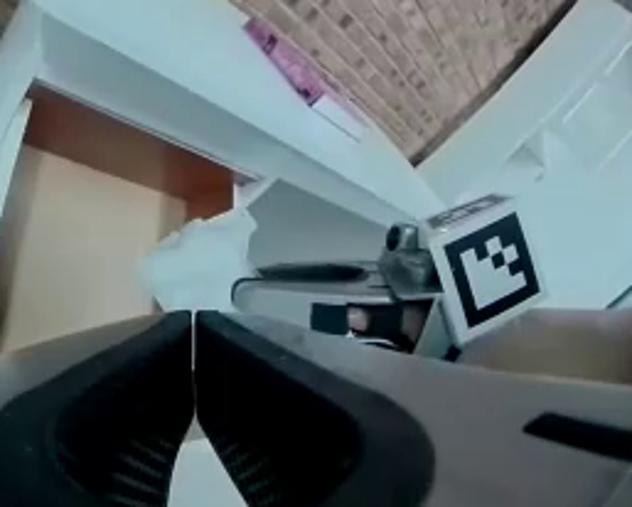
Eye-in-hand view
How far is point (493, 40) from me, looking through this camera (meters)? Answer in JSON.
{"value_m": 1.495}

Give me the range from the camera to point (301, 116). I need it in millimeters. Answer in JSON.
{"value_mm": 436}

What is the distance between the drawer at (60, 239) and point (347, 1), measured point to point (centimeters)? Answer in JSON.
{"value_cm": 102.1}

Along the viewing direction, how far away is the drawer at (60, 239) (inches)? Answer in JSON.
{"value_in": 14.0}

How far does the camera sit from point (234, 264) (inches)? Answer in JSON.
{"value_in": 10.8}

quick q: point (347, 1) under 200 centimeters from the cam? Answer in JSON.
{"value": true}

